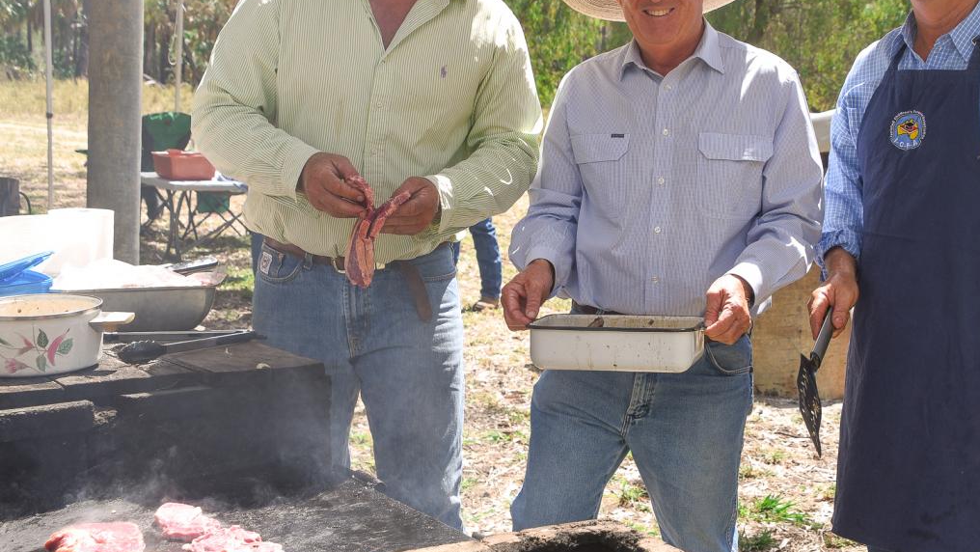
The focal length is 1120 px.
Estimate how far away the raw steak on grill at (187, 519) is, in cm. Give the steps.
Edges: (153, 516), (221, 525)
True size ≈ 13.1 cm
Size in the image = √((221 - 153)² + (525 - 516)²) = 69 px
Distance from the camera = focal length × true size / size in the image = 1120 × 13.1 / 69 = 212.6 cm
